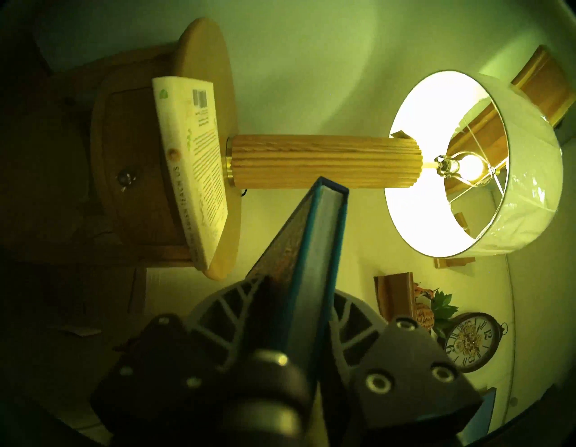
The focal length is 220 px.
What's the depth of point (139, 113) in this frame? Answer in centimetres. Somewhere near 22.5 centimetres.
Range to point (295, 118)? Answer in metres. 0.817 metres.
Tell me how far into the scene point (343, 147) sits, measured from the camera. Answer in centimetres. Roughly 44.1 centimetres.
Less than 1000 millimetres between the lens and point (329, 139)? Yes
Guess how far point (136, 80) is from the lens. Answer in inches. Somewhere near 9.0 inches.
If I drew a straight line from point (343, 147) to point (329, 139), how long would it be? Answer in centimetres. About 3.5 centimetres, straight-line.
